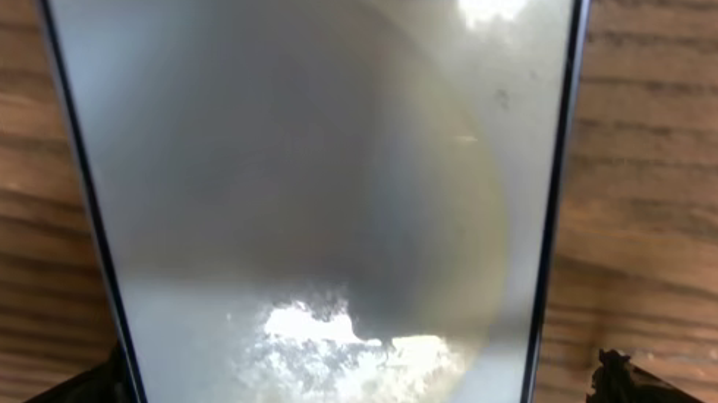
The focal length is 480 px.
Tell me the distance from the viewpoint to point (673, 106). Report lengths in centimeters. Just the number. 8.1
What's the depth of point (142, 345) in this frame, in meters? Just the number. 0.093
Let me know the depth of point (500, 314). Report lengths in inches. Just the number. 3.7
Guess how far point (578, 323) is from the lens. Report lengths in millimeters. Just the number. 96
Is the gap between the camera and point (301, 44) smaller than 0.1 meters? yep
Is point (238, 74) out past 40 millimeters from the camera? yep
